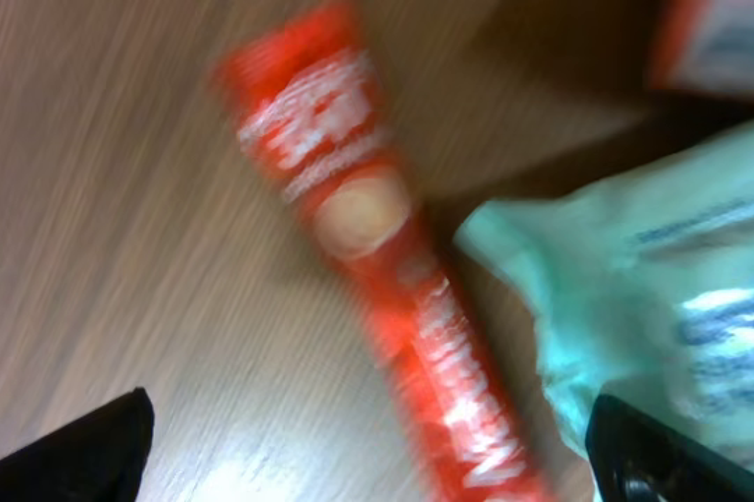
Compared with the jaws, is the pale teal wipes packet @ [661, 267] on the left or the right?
right
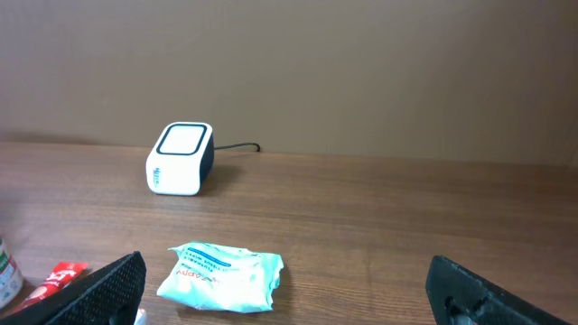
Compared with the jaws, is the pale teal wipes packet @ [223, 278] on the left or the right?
left
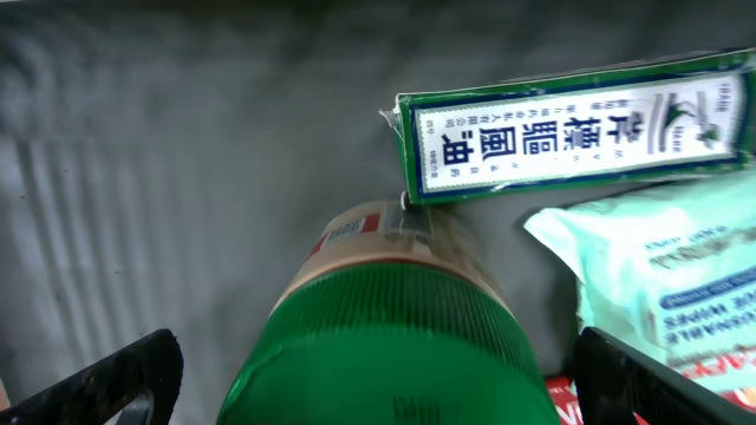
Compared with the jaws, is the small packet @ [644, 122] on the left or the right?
right
